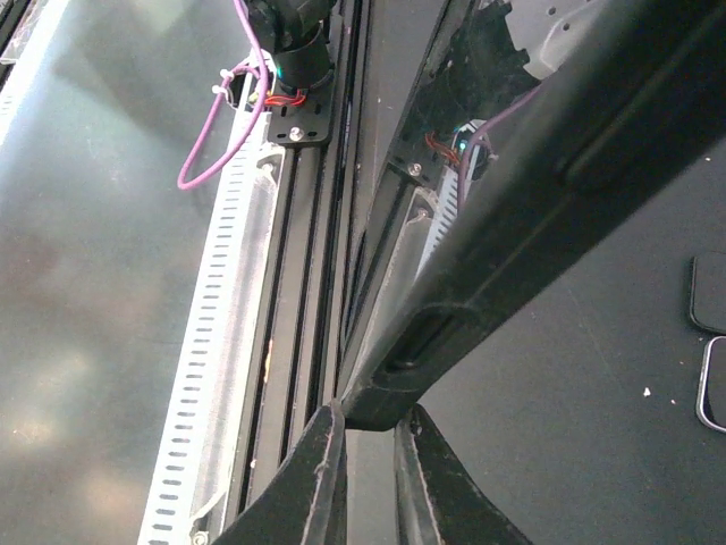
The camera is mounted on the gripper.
Distance from the claw tips to the phone at pixel column 711, row 385 is estimated at 34.7 centimetres.
